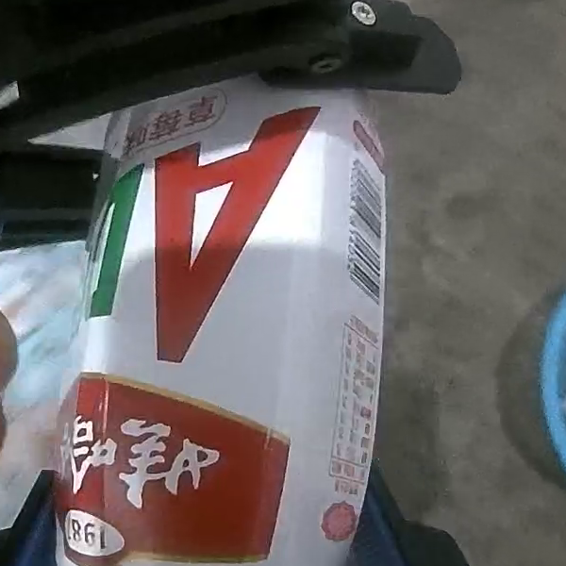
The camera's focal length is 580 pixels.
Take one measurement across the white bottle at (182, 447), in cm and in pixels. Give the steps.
True size ≈ 5.3 cm
Opposite edges: (61, 430), (366, 475)
Size in pixels = sqrt((366 - 61)^2 + (475 - 430)^2) = 308 px
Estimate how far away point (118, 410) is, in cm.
9.2
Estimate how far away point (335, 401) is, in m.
0.09
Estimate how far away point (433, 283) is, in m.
0.69
